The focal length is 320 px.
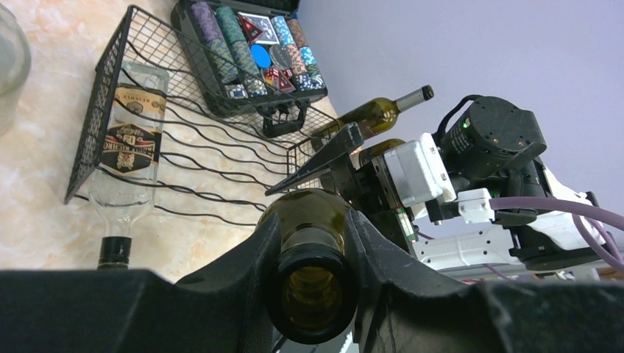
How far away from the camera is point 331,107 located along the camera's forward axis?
894mm

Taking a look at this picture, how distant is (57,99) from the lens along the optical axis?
402 millimetres

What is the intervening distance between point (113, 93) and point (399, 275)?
1.165 ft

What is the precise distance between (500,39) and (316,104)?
44.7 centimetres

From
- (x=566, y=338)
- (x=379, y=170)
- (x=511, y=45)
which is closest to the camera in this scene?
(x=566, y=338)

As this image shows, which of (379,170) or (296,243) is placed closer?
(296,243)

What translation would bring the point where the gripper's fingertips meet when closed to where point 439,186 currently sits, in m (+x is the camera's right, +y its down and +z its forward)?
(0.081, -0.013, 0.060)

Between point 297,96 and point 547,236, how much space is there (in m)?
0.522

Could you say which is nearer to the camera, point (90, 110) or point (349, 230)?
point (349, 230)

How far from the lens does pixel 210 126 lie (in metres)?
0.560

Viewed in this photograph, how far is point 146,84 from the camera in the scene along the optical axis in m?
0.416

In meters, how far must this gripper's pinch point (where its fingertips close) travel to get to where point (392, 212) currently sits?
0.133

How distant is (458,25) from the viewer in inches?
28.57

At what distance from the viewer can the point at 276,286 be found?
8.5 cm

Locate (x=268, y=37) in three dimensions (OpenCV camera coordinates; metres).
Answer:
(-0.103, -0.293, 0.669)

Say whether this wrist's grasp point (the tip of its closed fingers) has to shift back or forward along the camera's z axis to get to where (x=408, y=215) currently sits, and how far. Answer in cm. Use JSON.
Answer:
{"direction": "forward", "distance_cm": 11.8}

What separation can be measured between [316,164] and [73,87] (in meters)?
0.361

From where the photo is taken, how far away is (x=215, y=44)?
0.547 metres

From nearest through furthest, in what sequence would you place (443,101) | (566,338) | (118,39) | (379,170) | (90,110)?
(566,338) < (379,170) < (118,39) < (90,110) < (443,101)

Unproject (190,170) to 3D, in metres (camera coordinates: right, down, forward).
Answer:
(-0.204, -0.010, 0.512)

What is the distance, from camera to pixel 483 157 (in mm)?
263

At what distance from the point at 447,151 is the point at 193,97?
443mm

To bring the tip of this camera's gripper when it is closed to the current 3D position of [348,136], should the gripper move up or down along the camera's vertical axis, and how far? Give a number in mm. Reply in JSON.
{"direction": "up", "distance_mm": 53}

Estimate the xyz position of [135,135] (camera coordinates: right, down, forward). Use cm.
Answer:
(-22.0, -4.9, 38.3)

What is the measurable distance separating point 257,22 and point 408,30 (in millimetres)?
375

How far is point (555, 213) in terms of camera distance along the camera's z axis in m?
0.374

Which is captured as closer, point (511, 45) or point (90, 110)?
point (90, 110)
